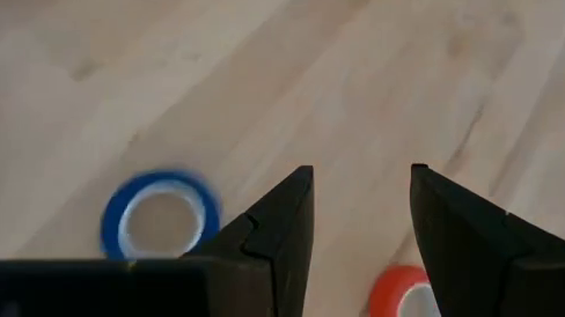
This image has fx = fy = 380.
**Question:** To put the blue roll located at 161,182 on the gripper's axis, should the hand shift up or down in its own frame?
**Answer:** Down

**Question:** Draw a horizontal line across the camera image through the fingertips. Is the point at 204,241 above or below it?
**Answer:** Below

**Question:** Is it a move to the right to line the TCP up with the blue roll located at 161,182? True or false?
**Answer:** False

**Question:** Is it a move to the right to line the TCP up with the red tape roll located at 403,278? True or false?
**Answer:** True

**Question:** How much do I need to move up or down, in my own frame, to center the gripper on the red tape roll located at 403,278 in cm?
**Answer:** 13.6 cm down

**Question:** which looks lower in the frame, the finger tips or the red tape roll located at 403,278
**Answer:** The red tape roll located at 403,278

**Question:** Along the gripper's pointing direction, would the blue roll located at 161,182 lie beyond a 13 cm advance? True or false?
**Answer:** False

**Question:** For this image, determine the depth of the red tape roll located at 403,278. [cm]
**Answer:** Approximately 25.2 cm

